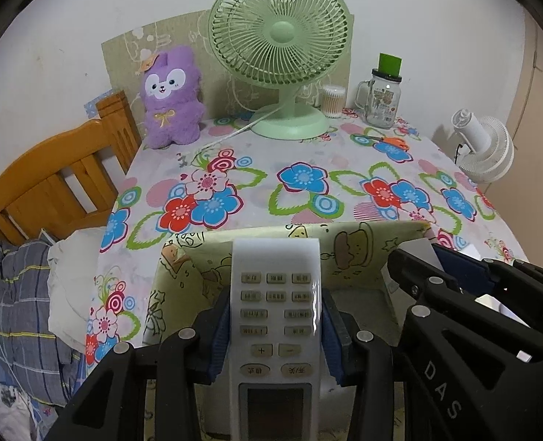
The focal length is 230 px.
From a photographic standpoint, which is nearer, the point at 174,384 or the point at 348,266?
the point at 174,384

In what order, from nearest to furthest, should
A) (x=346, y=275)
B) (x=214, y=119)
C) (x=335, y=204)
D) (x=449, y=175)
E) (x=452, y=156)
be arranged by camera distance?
(x=346, y=275)
(x=335, y=204)
(x=449, y=175)
(x=214, y=119)
(x=452, y=156)

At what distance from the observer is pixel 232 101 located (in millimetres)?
488

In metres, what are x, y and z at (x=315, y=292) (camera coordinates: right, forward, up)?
(0.020, 0.098, -0.033)

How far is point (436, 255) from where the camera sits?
0.364ft

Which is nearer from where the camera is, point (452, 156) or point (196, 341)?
point (196, 341)

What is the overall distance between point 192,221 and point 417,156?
440 millimetres

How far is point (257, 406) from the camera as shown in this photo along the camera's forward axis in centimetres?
7.6

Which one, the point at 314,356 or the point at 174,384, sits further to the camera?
the point at 314,356

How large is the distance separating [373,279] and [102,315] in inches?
11.58

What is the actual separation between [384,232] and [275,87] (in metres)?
0.303

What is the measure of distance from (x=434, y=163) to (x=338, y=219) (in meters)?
0.301

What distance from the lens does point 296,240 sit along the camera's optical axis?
108 mm

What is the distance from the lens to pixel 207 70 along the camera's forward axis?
16.29 inches

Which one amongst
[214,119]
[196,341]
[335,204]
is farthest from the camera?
[214,119]

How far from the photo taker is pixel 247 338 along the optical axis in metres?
0.091

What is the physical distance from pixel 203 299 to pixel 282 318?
95 mm

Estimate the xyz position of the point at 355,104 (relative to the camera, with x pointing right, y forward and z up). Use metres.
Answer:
(0.232, 0.540, 0.329)

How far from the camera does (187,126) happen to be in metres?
0.401

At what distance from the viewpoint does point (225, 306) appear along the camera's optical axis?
0.307ft

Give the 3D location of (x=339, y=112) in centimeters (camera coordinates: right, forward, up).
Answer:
(16.4, 48.7, 26.6)

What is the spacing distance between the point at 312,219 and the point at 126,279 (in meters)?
0.240

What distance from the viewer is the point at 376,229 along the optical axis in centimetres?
14.3
